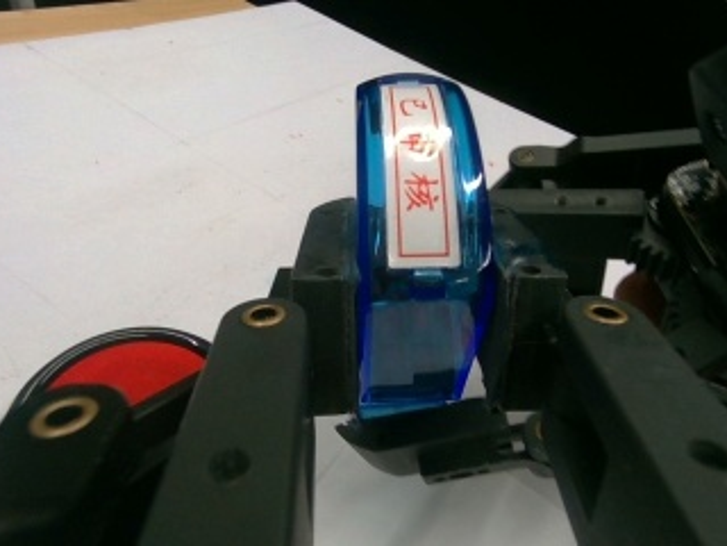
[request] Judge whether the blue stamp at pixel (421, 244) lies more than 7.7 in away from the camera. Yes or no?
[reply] no
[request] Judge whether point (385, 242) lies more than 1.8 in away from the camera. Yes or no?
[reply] yes
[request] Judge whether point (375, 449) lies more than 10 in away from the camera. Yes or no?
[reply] no
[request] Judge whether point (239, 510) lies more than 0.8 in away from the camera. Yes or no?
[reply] yes
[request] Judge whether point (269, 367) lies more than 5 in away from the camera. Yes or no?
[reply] no
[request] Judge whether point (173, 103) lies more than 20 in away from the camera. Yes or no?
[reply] no
